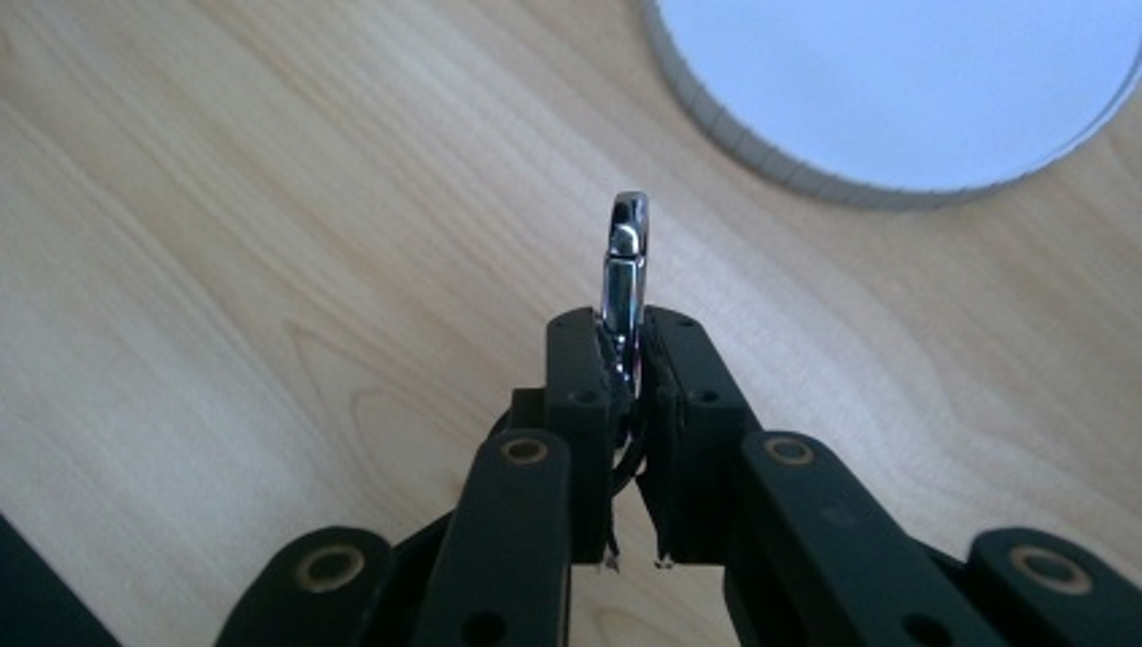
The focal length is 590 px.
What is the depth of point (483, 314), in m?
0.187
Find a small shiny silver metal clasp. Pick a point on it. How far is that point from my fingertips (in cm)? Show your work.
Where the fingertips would meet: pixel (616, 357), depth ~ 11.2 cm
Small shiny silver metal clasp: pixel (623, 262), depth ~ 9.4 cm
Forward = object depth - fingertip depth = 9.4 - 11.2 = -1.8 cm
Right of the fingertips ~ 0.0 cm
Down from the fingertips ~ -1.6 cm
Total distance = sqrt(forward**2 + right**2 + down**2) = sqrt((-1.8)**2 + 0.0**2 + (-1.6)**2) = 2.4 cm
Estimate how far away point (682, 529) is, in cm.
8.0
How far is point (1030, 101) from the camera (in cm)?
18.3
